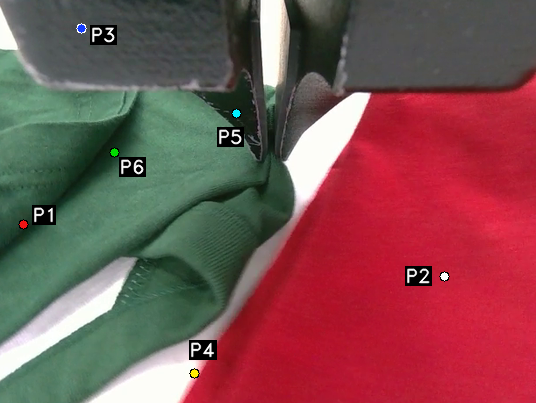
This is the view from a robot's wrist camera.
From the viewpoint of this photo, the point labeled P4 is one hundred four millimetres away.
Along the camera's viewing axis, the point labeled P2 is ninety-nine millimetres out.
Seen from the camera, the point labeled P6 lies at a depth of one hundred fifty-one millimetres.
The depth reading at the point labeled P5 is ninety-two millimetres.
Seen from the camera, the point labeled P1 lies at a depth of one hundred thirty-four millimetres.
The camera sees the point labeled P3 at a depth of twenty-nine millimetres.
